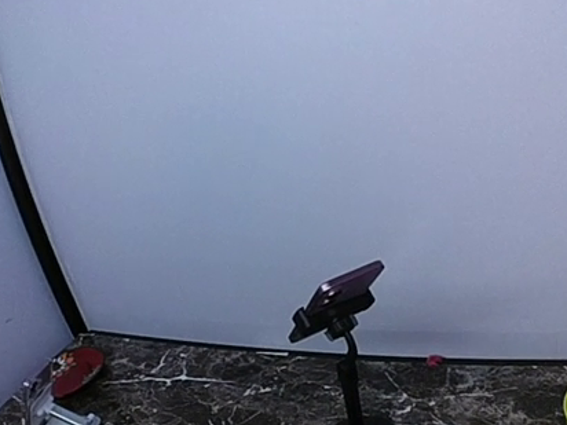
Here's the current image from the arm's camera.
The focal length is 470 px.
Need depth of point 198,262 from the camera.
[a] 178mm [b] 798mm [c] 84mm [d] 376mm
b
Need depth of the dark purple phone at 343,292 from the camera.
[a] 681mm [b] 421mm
b
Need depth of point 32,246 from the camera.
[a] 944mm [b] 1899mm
a
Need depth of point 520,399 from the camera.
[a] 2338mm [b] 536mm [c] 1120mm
b
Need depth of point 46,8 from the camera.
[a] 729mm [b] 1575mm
a
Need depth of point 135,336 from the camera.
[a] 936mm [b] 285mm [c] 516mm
a
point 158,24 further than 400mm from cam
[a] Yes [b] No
a
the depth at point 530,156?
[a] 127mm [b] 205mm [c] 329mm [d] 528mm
d
